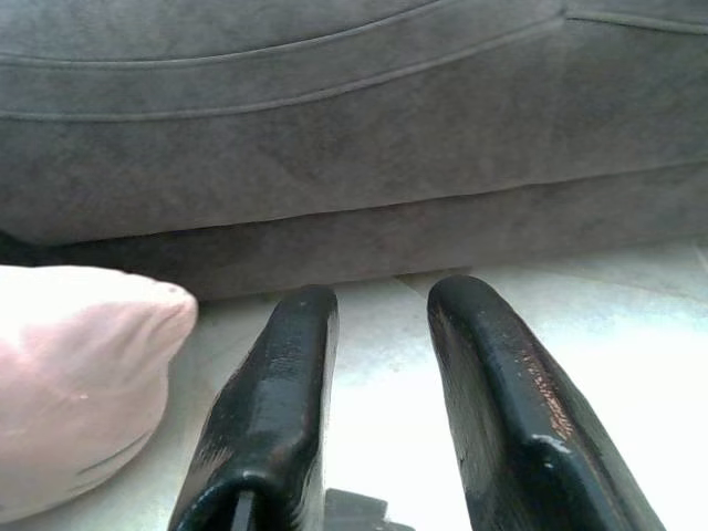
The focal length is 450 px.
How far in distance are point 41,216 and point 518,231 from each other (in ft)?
1.53

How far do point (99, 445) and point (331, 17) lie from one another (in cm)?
39.8

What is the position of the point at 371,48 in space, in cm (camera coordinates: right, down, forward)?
(1.3, -14.9, 32.3)

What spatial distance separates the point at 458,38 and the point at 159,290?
29.0 centimetres

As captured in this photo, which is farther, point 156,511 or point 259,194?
point 156,511

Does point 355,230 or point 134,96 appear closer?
point 134,96

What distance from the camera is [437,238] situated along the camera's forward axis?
0.48m

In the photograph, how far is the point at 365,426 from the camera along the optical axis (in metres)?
0.51

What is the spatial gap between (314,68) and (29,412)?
0.33m

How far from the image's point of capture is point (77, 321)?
1.034 ft

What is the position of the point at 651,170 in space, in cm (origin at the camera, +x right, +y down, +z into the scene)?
(28.3, -7.9, 41.9)

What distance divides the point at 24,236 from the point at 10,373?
15.7 cm

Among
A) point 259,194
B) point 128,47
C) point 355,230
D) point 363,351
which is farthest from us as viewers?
point 363,351

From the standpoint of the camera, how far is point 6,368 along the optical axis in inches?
12.23

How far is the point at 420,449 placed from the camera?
1.594 ft

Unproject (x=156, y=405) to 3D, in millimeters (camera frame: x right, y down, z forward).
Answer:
(-186, 143, 419)

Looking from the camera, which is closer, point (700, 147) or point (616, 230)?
point (700, 147)

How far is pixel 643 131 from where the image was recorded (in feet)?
1.25

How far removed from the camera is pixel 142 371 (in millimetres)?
357

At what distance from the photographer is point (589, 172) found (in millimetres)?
409

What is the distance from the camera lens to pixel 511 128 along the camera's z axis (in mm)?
368

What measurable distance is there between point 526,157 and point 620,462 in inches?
14.61

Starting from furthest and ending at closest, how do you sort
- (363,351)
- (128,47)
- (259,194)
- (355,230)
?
(363,351) > (355,230) > (259,194) > (128,47)
